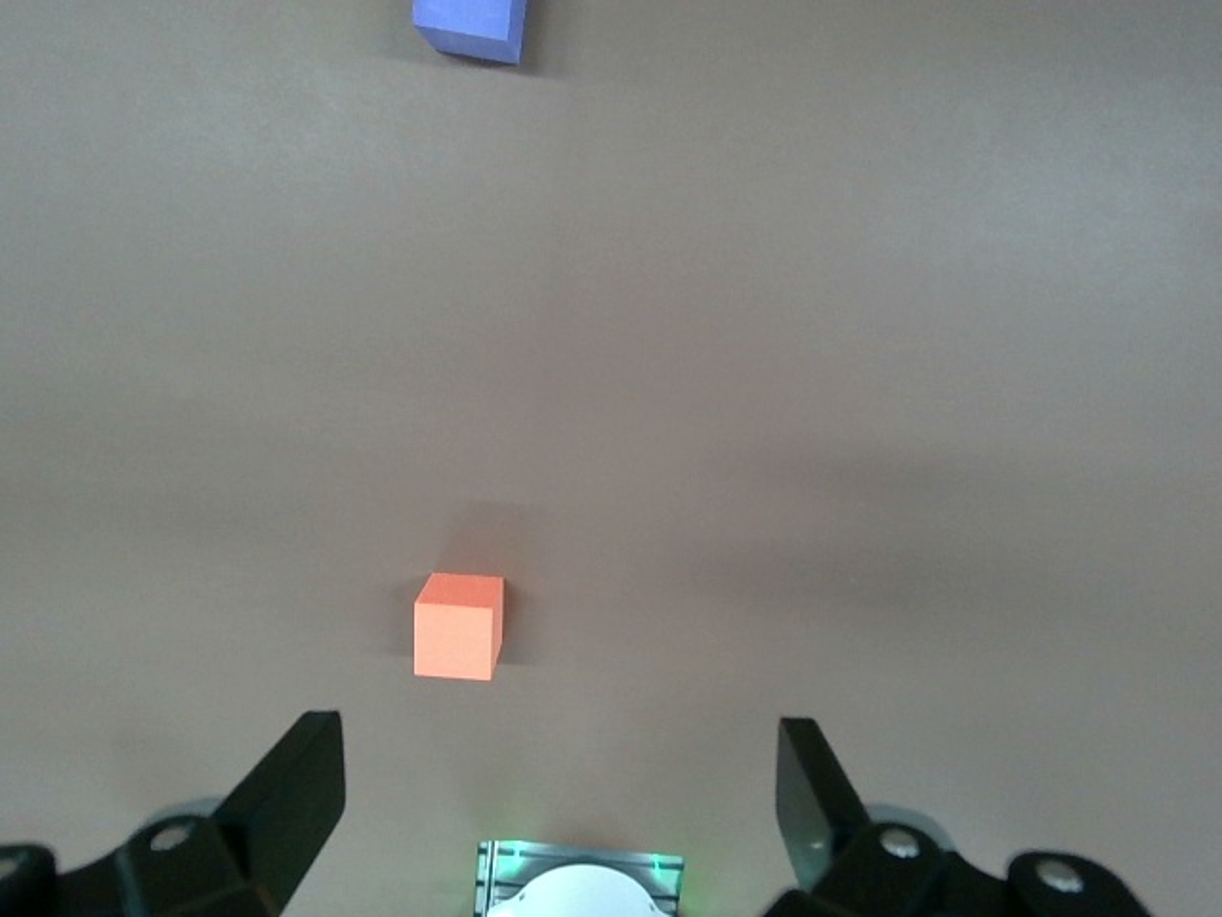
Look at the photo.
Is the orange block at [461, 610]'s width bigger than 15 cm? Answer in JSON.
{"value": false}
How far off is the blue block at [482, 29] from whoever took this picture, in cm? Answer in JSON.
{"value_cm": 45.2}
Kindly provide the distance between the orange block at [461, 610] and the blue block at [482, 29]. Use cm. Answer in JSON.
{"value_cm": 39.7}
